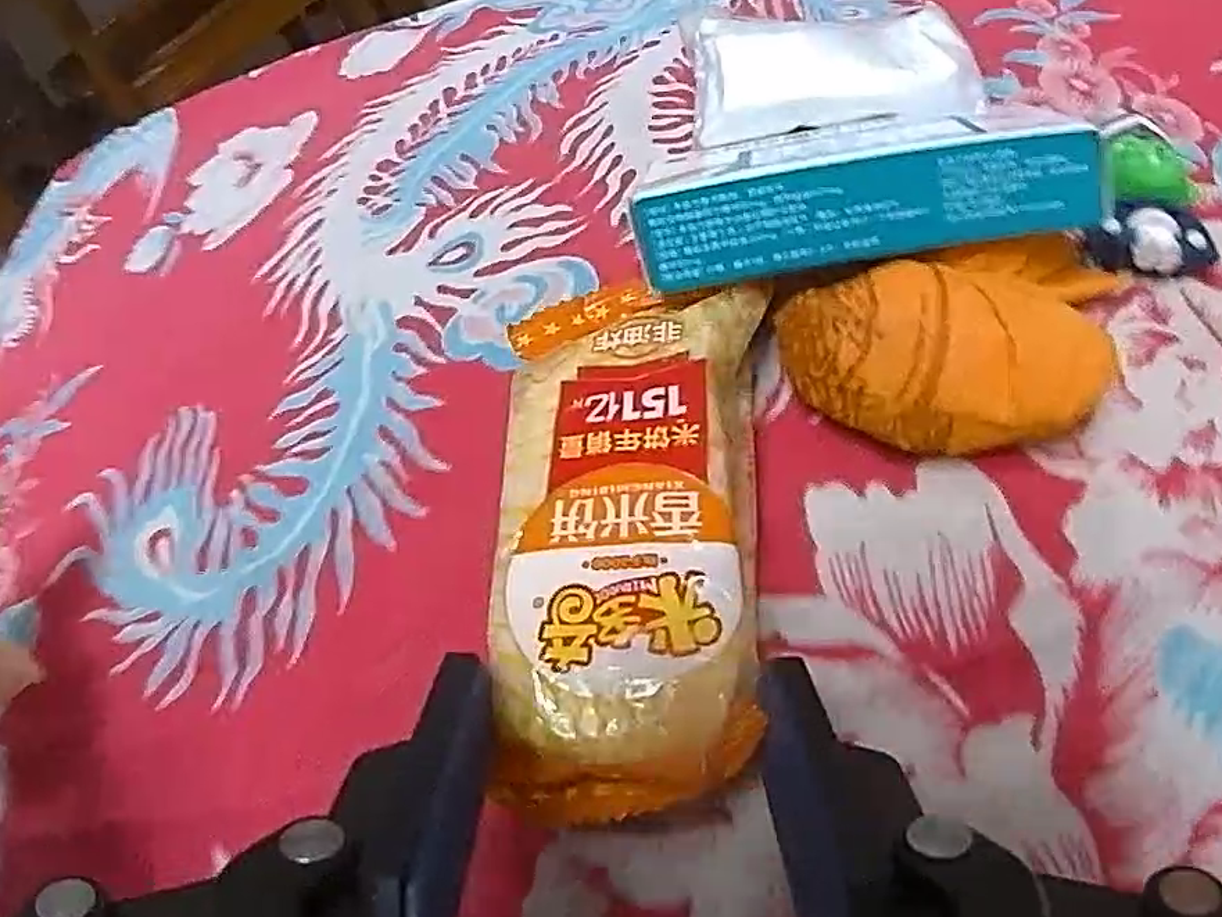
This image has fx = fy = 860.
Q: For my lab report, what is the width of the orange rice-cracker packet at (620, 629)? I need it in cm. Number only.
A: 3.9
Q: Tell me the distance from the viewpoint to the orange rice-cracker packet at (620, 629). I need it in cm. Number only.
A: 12.1
